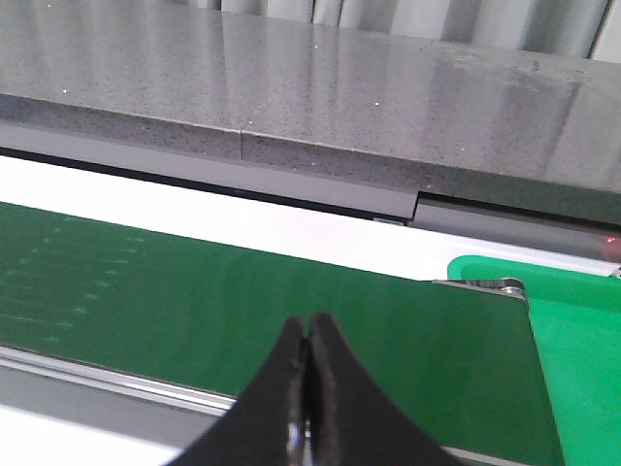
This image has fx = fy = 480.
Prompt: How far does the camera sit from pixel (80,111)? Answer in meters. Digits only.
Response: 0.593

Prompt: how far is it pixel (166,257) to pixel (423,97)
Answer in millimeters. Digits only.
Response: 486

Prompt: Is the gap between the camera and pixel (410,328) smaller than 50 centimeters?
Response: Yes

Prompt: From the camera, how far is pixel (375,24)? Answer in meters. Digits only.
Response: 1.082

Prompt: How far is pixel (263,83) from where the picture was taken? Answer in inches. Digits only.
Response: 28.1

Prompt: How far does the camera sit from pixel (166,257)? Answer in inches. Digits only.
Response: 16.1

